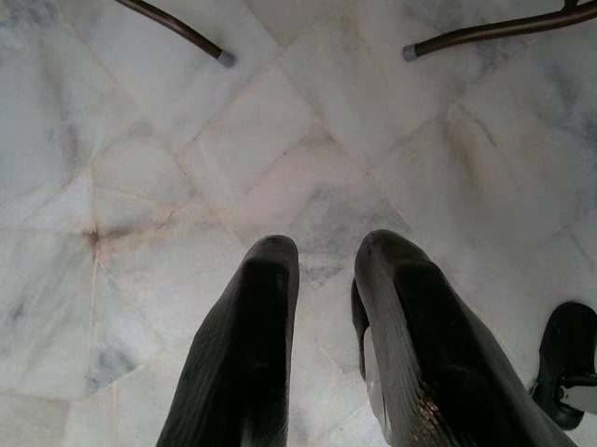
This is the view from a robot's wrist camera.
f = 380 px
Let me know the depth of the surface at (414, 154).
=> About 26.5 inches from the camera.
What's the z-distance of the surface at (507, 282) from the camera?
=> Maybe 25.1 inches.
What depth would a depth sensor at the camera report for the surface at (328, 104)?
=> Approximately 27.4 inches.
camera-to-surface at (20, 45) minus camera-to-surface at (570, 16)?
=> 12.5 inches more distance.
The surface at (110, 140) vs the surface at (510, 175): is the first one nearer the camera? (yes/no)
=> no
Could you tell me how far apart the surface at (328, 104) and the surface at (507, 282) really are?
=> About 17.2 inches apart.
